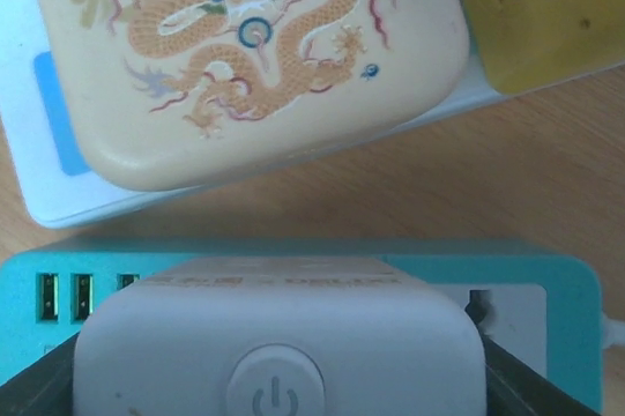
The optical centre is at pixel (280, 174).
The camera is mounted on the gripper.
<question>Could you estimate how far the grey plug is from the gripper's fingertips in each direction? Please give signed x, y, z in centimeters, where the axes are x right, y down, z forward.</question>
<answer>-0.1, -0.9, -3.5</answer>
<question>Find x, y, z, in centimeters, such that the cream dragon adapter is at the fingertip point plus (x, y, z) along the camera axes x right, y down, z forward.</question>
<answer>-0.5, -5.3, -3.6</answer>
